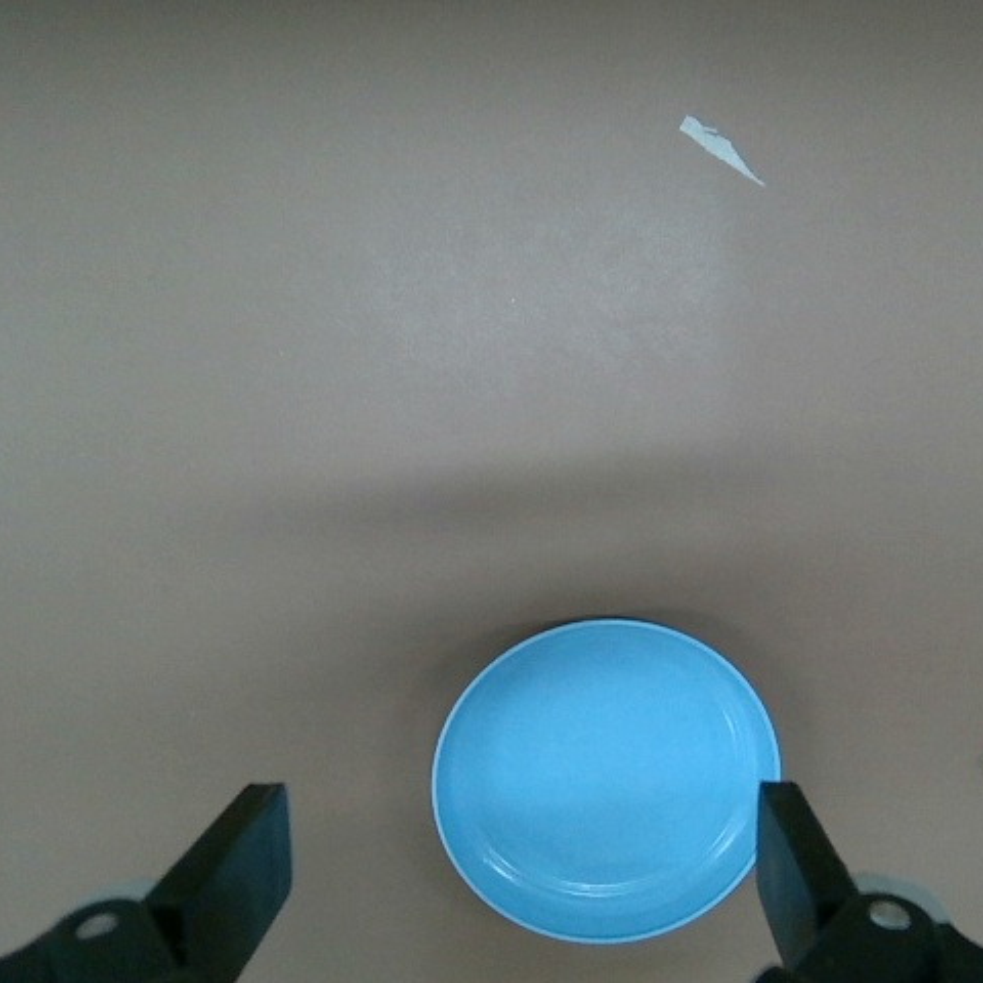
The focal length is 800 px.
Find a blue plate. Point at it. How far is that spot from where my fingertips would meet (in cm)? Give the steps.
Where the fingertips would meet: pixel (525, 800), depth: about 16.4 cm
Blue plate: pixel (603, 762), depth: about 46.5 cm
Ahead = object depth - fingertip depth = 46.5 - 16.4 = 30.1 cm
Right of the fingertips: about 2.6 cm
Down from the fingertips: about 9.2 cm
Straight-line distance = sqrt(ahead^2 + right^2 + down^2) = sqrt(30.1^2 + 2.6^2 + 9.2^2) = 31.6 cm
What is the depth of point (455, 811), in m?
0.452
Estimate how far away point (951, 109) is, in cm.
42.2
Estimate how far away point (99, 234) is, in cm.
41.3
